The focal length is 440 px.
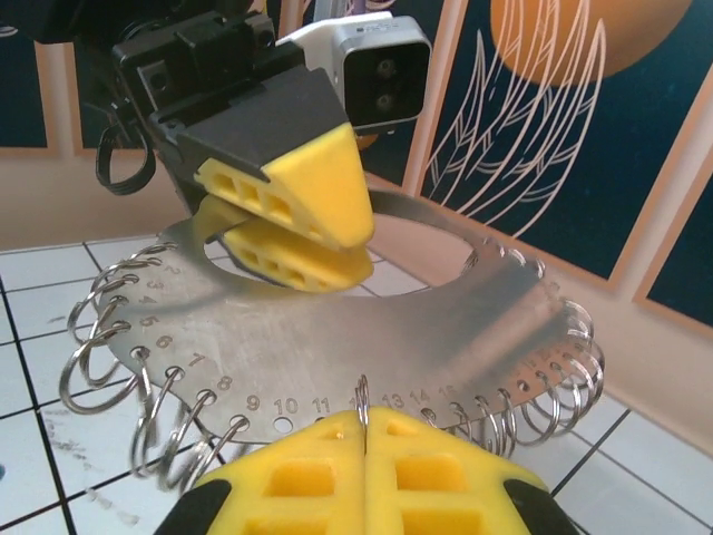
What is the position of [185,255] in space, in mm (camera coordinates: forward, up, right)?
(140, 5, -54)

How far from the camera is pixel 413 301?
14.1 cm

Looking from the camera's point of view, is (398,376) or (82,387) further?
(82,387)

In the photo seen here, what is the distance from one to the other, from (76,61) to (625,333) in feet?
2.575

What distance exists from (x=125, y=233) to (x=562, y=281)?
644 millimetres

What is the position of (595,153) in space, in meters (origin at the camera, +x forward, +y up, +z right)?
(0.512, 0.139, 0.280)

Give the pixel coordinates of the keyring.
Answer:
(335, 334)

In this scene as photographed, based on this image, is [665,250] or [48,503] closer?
[48,503]

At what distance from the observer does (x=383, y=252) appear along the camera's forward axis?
0.776 m

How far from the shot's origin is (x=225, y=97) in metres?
0.160

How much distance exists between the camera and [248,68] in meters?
0.165

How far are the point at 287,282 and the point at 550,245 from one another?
1.581 ft

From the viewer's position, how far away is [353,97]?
8.21 inches

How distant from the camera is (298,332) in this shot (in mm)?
125

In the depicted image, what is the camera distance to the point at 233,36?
156mm

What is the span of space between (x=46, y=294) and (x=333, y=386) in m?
0.510

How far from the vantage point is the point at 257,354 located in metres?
0.118

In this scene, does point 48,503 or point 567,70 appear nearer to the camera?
point 48,503
